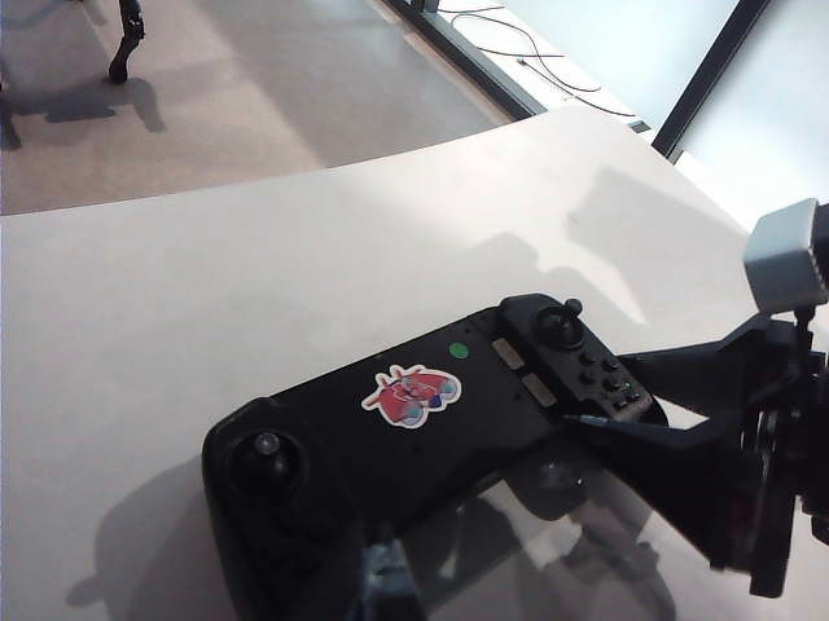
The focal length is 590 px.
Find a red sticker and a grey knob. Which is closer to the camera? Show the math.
Red sticker: pixel (412, 393), depth ≈ 29.3 cm
Grey knob: pixel (266, 446), depth ≈ 24.3 cm
Depths: 24.3 < 29.3
Closer: grey knob
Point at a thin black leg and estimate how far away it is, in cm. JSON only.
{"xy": [127, 40], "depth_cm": 140.7}
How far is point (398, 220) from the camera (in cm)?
41.8
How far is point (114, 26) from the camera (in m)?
1.760
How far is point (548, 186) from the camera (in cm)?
49.3
